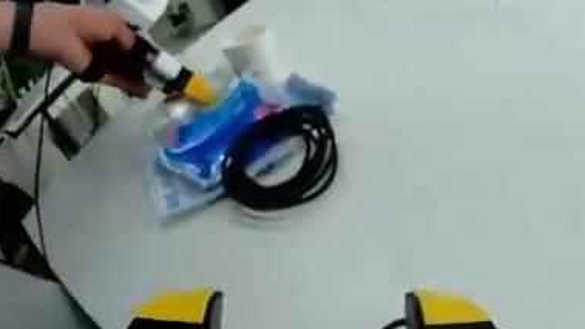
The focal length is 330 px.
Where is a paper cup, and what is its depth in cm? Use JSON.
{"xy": [250, 50], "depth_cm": 37.6}
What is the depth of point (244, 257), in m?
0.239
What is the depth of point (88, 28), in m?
0.271
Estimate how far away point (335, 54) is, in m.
0.457
